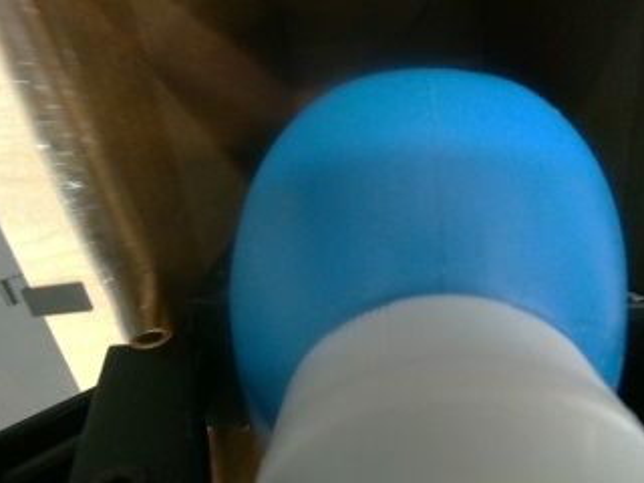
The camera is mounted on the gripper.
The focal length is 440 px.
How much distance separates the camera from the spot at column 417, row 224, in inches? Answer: Its depth is about 2.6 inches.
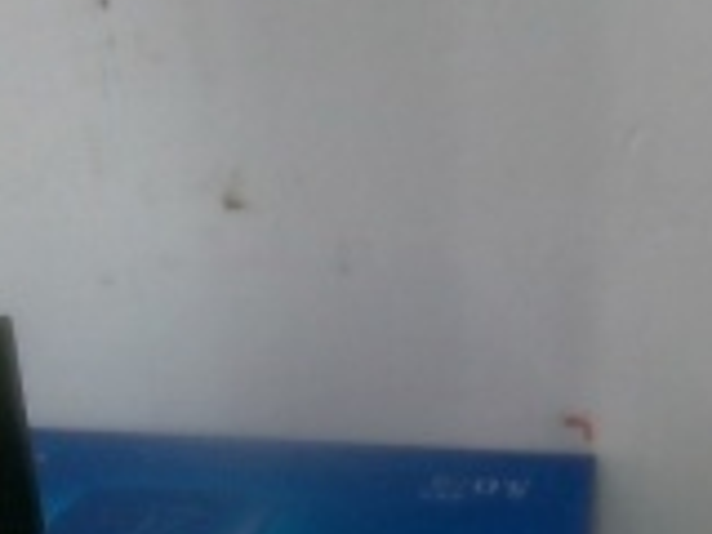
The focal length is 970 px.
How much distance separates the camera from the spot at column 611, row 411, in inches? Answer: Its depth is about 12.1 inches.
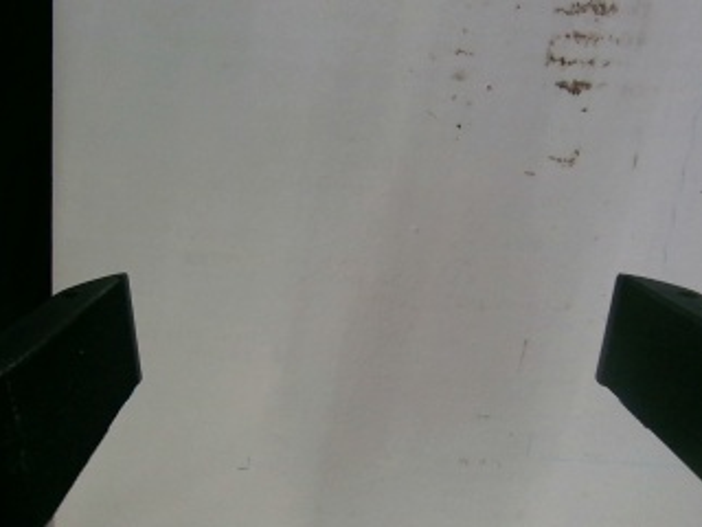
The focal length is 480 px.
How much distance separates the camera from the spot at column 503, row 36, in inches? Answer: Its depth is about 8.7 inches.
